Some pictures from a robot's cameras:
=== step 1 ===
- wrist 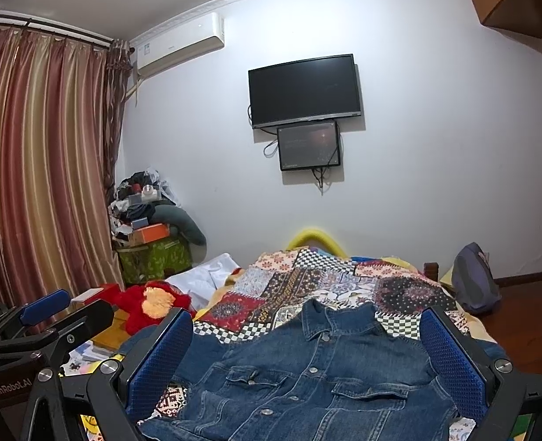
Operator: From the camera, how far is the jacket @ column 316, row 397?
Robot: 39.0 cm.
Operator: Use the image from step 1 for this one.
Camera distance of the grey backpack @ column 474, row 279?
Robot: 130.5 cm.
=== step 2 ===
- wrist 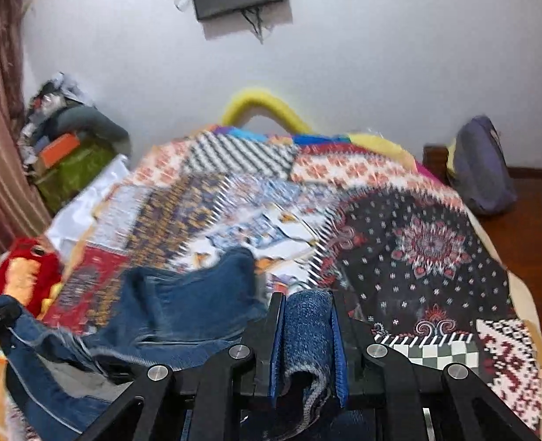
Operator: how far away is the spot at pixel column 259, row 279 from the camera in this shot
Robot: 29.3 cm.
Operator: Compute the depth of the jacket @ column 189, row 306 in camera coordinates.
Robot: 25.0 cm.
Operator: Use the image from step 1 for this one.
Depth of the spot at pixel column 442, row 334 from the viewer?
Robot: 8.0 cm.
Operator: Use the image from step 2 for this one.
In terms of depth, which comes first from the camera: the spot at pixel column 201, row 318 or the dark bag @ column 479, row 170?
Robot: The spot at pixel column 201, row 318.
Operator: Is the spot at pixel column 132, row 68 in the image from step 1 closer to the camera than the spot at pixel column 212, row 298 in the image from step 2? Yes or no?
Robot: No.
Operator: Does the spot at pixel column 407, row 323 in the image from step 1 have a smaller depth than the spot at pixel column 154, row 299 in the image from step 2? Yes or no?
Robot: No.
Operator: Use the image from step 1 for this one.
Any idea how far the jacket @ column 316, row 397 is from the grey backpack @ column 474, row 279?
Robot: 150.5 cm.
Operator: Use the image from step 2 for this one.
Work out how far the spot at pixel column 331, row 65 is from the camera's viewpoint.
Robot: 105.6 cm.
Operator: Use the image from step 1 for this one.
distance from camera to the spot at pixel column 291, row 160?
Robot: 173.0 cm.
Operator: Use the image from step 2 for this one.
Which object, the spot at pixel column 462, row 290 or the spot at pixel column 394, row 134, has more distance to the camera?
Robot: The spot at pixel column 394, row 134.
